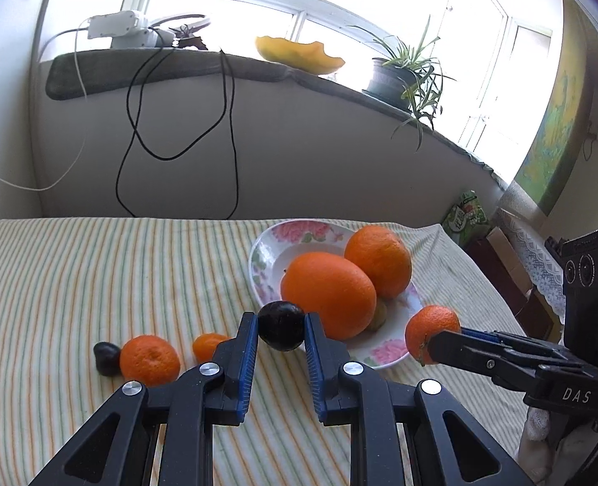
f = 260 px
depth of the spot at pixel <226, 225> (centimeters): 28.8
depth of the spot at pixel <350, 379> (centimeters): 7.4
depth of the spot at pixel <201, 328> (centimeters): 18.2
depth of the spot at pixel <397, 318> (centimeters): 23.1
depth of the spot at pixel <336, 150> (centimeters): 52.1
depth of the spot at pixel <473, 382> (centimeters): 20.8
